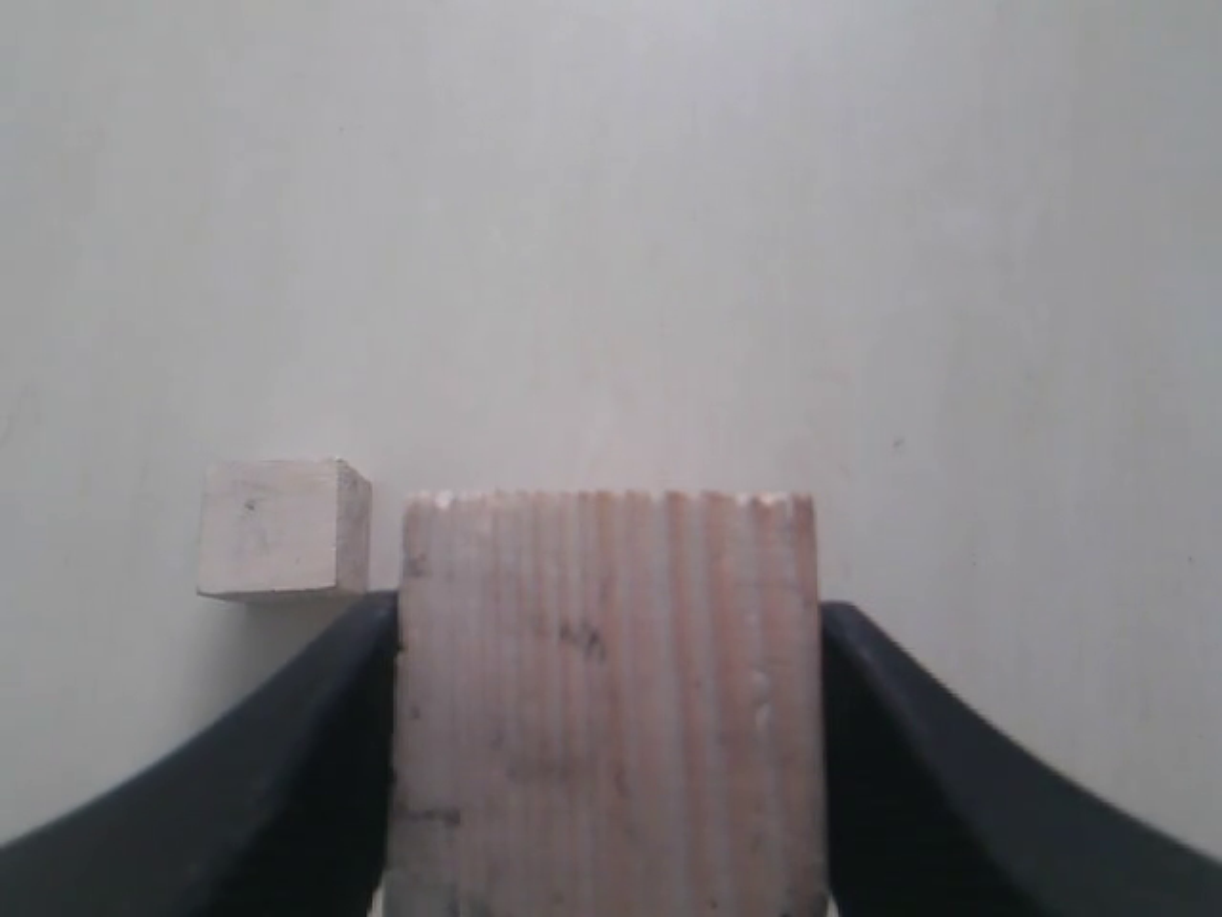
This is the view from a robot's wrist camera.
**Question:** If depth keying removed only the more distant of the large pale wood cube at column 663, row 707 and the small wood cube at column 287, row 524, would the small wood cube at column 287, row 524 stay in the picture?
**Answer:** no

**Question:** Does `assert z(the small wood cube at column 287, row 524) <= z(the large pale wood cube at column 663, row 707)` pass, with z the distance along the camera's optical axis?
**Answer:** no

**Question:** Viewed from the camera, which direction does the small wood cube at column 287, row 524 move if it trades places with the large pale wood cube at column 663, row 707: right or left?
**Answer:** right

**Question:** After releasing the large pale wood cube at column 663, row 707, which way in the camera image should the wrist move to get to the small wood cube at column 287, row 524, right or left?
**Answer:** left

